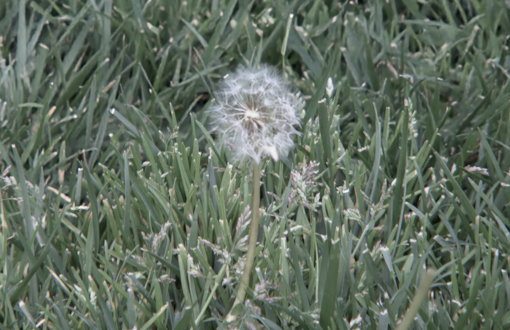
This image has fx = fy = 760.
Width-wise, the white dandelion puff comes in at 4 centimetres.
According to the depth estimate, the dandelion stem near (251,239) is 30 centimetres from the camera.
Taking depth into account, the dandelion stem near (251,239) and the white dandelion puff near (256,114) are 5 centimetres apart.
